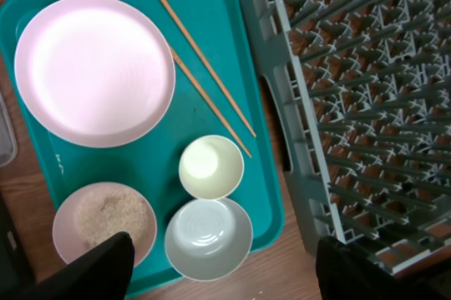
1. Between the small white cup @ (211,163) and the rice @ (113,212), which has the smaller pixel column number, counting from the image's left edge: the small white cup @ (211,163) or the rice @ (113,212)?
the rice
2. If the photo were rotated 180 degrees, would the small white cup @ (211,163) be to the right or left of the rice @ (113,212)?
left
